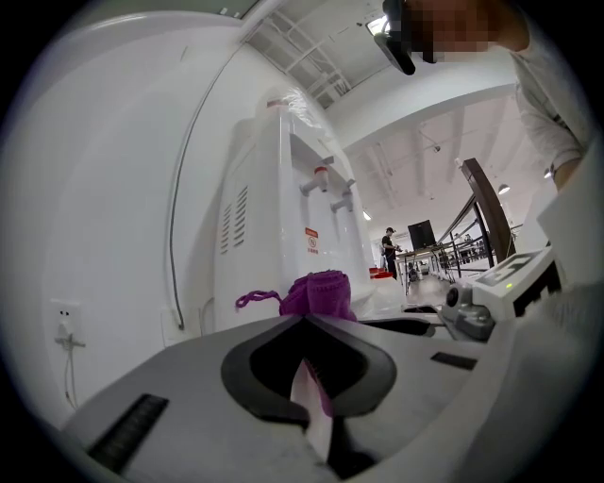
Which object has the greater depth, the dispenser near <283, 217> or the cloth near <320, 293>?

dispenser

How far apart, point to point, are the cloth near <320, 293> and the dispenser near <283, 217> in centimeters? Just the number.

10.0

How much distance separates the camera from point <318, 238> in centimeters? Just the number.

26.4

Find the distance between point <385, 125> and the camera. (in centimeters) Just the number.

137.1

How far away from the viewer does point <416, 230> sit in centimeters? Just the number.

216.4

